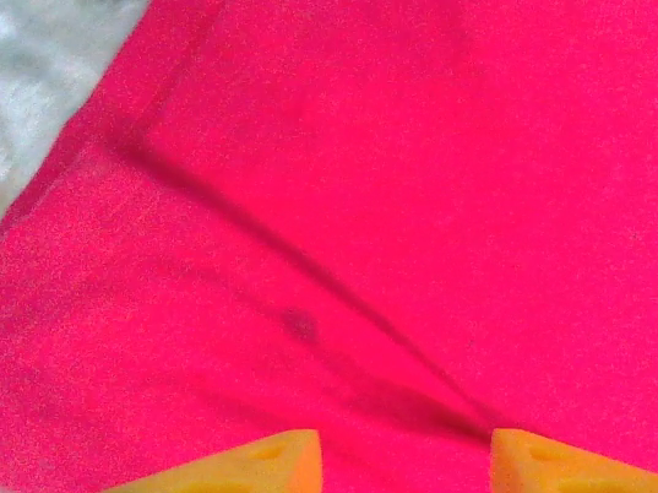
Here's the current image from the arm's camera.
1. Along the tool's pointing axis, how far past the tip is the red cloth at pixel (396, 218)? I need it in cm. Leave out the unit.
9
